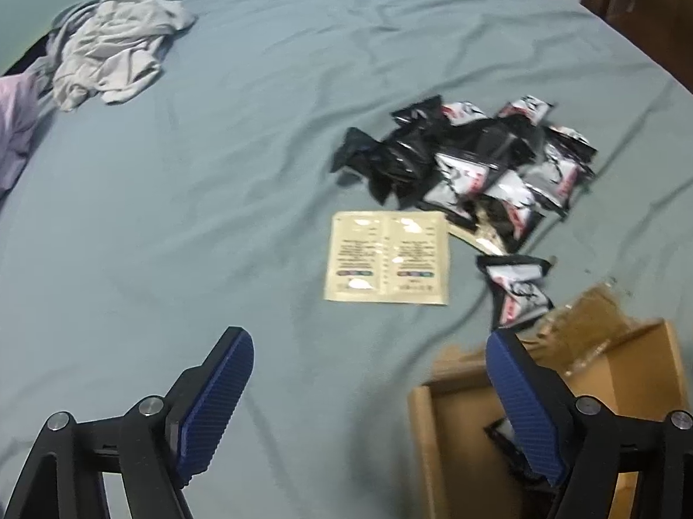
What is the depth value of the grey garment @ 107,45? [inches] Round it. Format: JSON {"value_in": 17}
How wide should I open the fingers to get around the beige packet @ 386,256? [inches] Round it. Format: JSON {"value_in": 4}
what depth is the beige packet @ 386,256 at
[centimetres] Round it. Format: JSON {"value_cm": 28}
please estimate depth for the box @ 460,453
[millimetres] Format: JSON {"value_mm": 206}
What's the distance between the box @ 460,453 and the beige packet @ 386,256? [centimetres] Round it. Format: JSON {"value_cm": 16}
